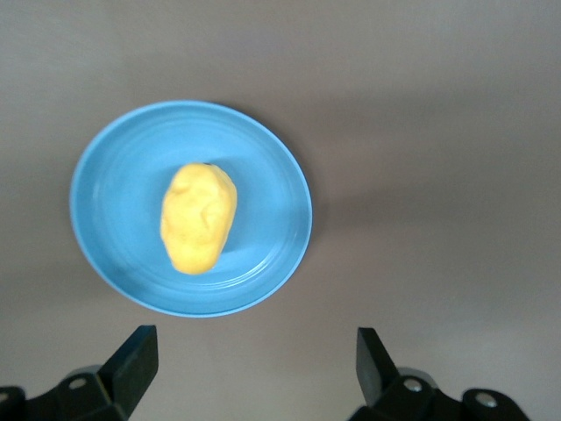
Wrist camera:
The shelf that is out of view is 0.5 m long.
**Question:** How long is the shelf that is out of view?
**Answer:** 0.5 m

**Question:** the depth at pixel 524,32?
**Answer:** 10.8 inches.

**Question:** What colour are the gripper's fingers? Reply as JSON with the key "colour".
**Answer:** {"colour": "black"}

**Question:** How do the potato @ 199,218 and pixel 247,158 compare, which is closer to the camera?
**Answer:** The potato @ 199,218.

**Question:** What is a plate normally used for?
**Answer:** Serving or holding food

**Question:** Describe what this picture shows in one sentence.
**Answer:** A lumpy yellow object sits on a round blue plate on a plain greyish surface, with two black gripper fingers at the bottom of the view.

